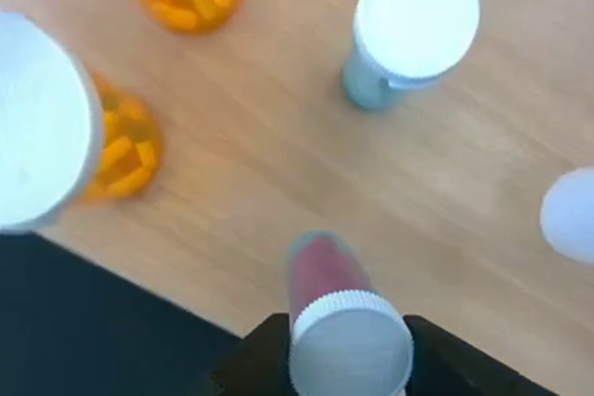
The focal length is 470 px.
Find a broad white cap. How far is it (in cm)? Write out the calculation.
Location: (417, 25)
Edges: (355, 34), (476, 34)
Size in the image = 476 - 355 = 121 px
True size ≈ 2.6 cm
Depth = focal length × true size / size in the image = 470 × 2.6 / 121 = 10.1 cm
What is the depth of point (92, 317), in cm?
20.5
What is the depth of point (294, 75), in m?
0.16
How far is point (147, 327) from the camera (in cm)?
20.3
